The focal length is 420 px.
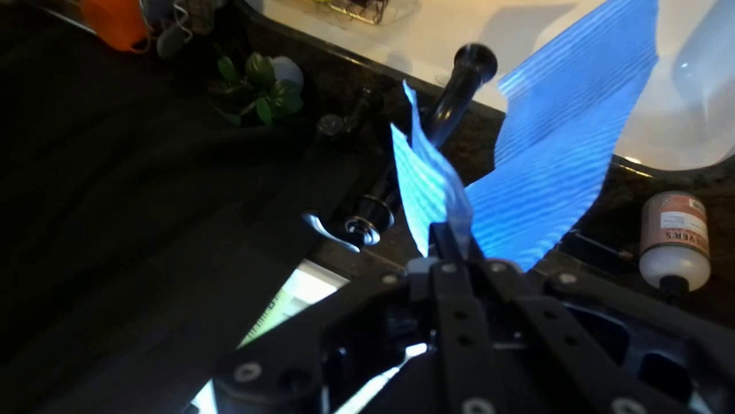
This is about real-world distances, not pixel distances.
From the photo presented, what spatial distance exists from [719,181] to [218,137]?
0.643m

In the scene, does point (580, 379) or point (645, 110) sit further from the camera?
point (645, 110)

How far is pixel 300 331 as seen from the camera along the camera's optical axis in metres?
0.098

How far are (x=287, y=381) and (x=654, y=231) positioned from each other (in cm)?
55.7

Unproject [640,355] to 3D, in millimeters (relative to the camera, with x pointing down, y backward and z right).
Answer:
(36, -103, 66)

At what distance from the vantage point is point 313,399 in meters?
0.087

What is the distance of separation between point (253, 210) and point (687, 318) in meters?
0.514

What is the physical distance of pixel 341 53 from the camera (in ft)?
2.060

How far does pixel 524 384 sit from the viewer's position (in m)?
0.085

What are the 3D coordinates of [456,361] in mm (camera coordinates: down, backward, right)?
(29, -81, 17)

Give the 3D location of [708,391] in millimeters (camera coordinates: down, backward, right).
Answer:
(39, -90, 72)

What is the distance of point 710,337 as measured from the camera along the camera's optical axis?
97 millimetres

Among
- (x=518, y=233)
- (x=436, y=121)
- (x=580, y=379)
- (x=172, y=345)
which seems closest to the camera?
(x=580, y=379)

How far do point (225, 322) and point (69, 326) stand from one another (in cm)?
16.8

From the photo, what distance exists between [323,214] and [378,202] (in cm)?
10.2

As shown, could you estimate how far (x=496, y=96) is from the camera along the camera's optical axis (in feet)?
1.892

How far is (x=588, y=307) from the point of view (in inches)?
4.38

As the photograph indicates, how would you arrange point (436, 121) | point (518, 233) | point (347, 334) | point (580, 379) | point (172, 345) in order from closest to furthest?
point (580, 379), point (347, 334), point (518, 233), point (436, 121), point (172, 345)

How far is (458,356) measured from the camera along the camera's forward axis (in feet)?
0.273

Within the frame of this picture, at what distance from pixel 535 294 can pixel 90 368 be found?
1.614ft

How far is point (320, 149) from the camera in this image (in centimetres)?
61.1
